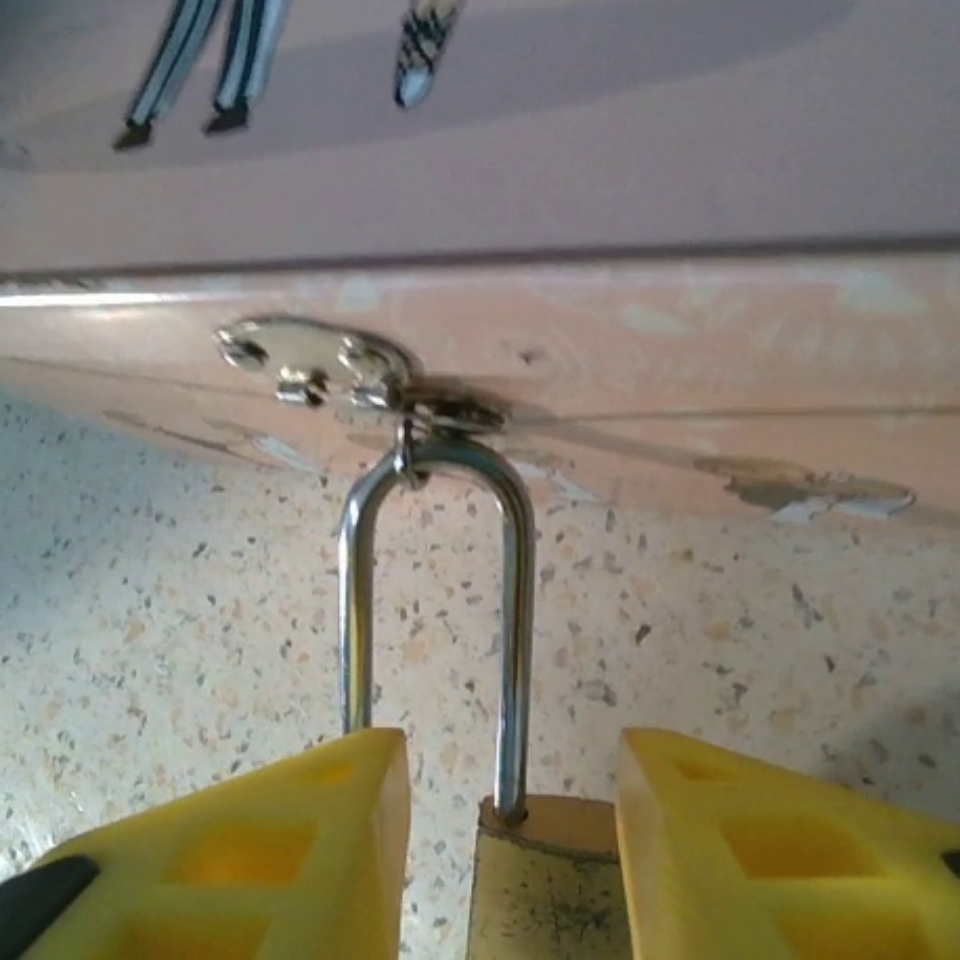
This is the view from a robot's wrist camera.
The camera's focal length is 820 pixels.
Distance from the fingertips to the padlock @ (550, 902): three centimetres.
